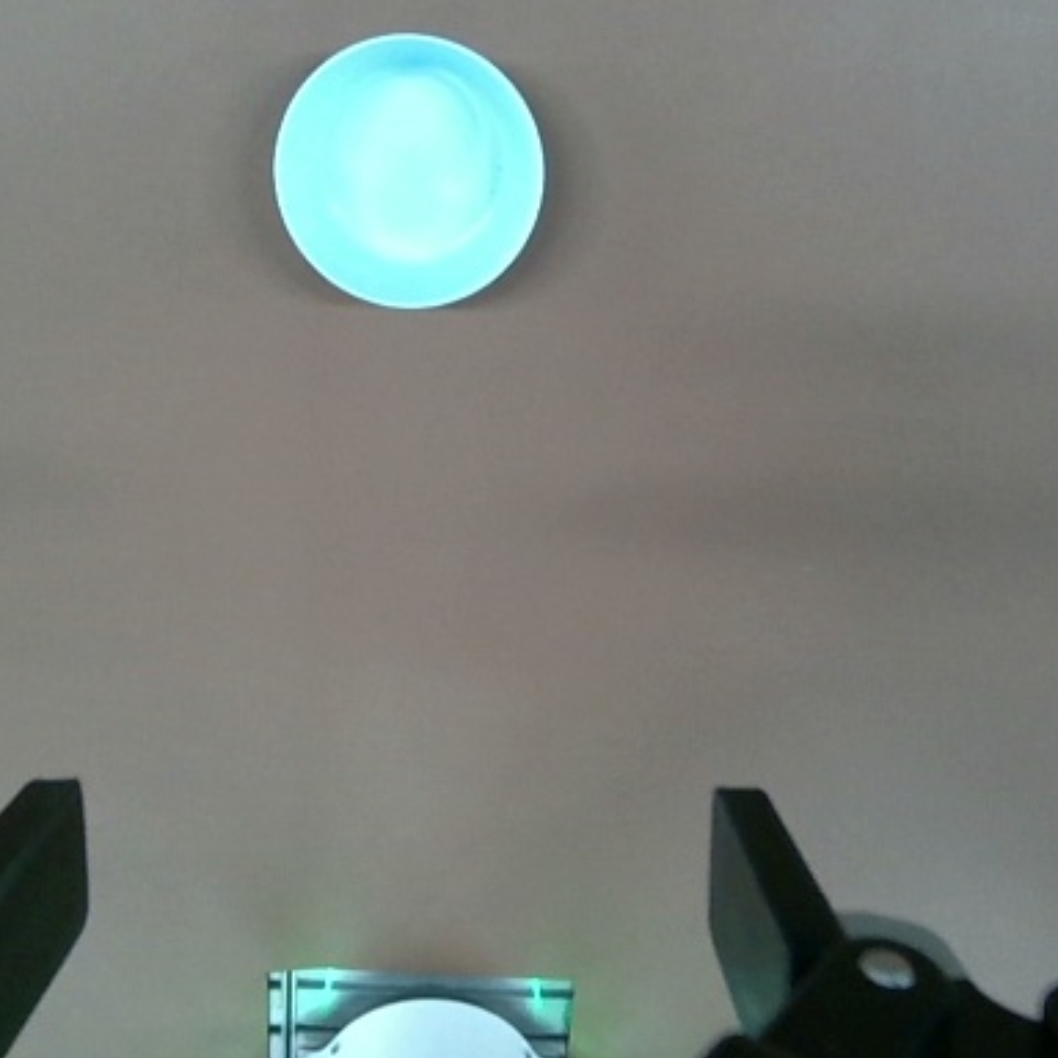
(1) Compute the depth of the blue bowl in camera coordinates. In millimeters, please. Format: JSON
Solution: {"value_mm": 506}
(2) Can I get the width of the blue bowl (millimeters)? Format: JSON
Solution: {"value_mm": 120}
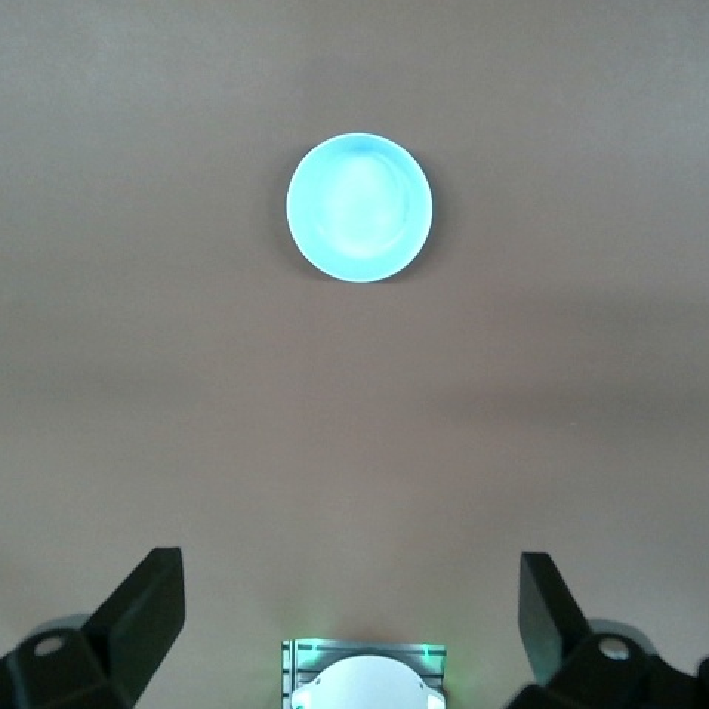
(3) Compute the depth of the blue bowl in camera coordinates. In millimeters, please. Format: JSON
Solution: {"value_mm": 507}
